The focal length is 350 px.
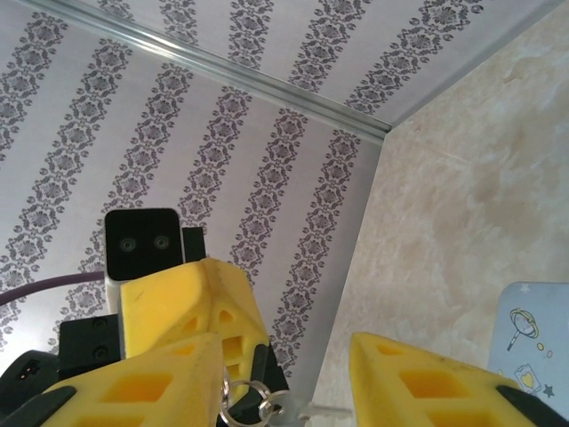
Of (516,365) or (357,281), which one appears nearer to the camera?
(516,365)

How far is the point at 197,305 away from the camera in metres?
0.112

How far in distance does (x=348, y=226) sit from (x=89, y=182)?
546 mm

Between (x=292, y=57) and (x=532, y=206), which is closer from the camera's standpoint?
(x=532, y=206)

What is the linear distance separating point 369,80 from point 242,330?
652mm

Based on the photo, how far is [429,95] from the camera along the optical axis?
2.089 ft

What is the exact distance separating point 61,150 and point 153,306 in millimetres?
716

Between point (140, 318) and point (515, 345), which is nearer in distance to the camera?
point (140, 318)

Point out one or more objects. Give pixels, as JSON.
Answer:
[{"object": "small key ring", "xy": [238, 397]}]

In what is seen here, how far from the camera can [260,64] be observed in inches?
28.70

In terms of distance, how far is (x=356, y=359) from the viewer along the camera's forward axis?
86 millimetres

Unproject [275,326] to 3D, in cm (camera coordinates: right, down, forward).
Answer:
(-2.0, 22.9, 73.1)

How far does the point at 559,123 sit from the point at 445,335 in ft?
0.768

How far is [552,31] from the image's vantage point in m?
0.367

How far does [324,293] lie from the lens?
2.468 feet

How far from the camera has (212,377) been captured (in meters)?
0.083

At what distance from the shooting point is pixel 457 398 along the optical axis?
61mm

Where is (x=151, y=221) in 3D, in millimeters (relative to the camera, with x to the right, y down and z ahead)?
(-78, 2, 204)
